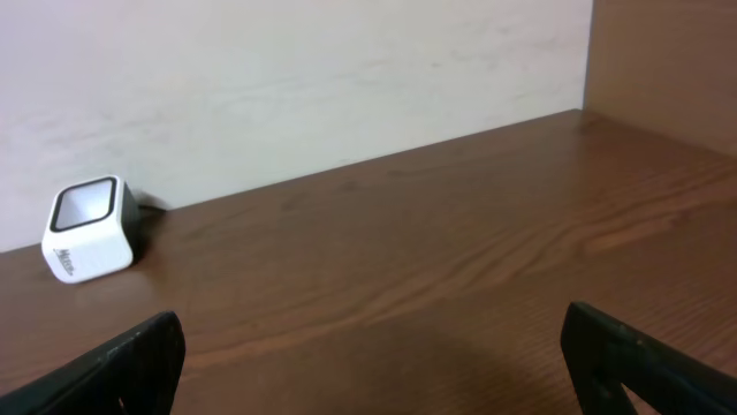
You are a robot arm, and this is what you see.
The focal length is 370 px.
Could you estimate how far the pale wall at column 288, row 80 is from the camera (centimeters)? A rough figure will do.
Roughly 53 cm from the viewpoint.

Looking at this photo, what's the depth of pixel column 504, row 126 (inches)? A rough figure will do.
Maybe 25 in.

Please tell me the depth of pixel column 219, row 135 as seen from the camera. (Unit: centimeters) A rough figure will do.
Around 54 cm.

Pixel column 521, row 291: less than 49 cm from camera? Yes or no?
Yes

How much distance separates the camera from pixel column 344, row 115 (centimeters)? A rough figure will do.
I'd say 57 cm.

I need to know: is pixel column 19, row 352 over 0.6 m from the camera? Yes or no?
No

